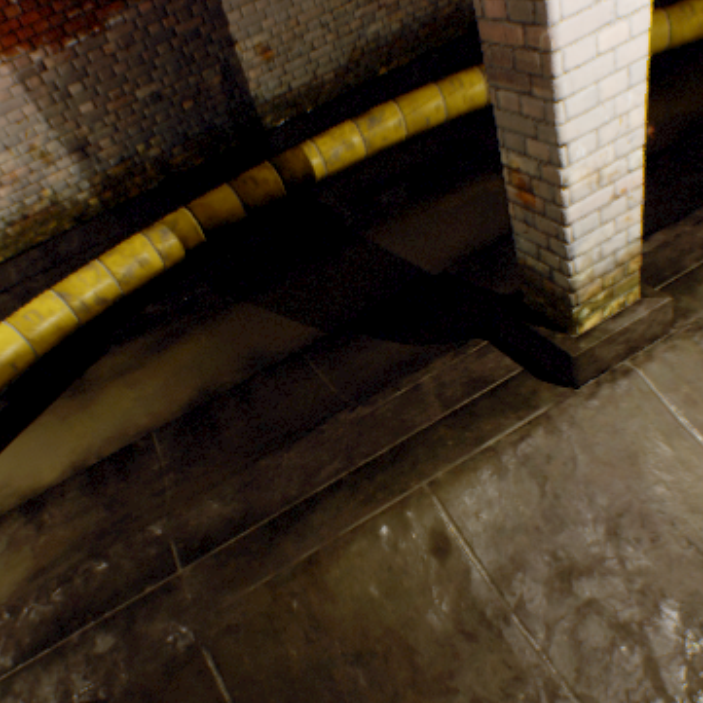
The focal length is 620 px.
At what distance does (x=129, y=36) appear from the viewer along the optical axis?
6064 millimetres

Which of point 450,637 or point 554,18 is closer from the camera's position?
point 554,18

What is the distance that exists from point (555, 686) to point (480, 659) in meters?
0.31

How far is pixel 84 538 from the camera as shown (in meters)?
3.75

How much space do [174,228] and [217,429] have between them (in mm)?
2422

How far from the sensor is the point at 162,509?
3.58m

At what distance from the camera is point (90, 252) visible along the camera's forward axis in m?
6.62

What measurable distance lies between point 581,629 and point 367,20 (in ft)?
21.5

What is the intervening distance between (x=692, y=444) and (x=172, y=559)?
2.65 metres

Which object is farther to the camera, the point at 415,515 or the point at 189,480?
the point at 189,480

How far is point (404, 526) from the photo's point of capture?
2.93m

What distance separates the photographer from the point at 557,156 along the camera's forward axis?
2.62 meters

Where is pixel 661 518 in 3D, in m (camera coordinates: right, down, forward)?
(1.42, 0.78, 2.87)

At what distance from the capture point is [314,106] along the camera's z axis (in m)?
7.19

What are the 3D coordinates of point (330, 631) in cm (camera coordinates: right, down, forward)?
(-10, 127, 275)

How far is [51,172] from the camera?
20.7ft

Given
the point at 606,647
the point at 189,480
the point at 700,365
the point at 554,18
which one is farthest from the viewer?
the point at 189,480

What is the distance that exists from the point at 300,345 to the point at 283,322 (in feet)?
1.41

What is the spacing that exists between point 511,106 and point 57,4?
490cm

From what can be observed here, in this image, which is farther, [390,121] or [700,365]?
[390,121]

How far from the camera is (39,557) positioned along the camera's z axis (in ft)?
12.4

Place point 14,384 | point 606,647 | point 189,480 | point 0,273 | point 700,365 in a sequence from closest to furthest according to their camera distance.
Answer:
point 606,647, point 700,365, point 189,480, point 14,384, point 0,273

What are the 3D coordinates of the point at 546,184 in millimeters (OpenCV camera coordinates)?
(849, -722, 2784)
